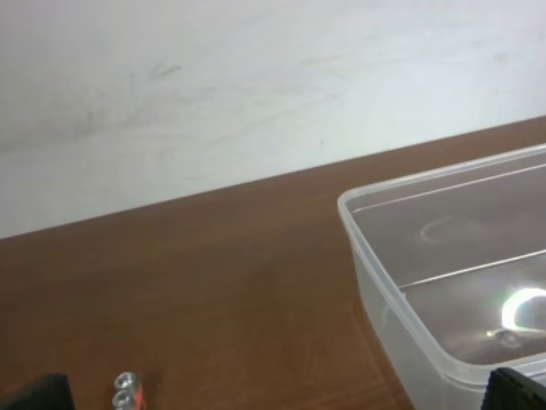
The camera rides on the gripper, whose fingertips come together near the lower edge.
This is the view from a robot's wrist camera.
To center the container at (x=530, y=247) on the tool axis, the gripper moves 0.22 m right and 0.10 m down.
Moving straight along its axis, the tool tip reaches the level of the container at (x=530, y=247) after 0.26 m.
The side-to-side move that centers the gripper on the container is 0.22 m right.
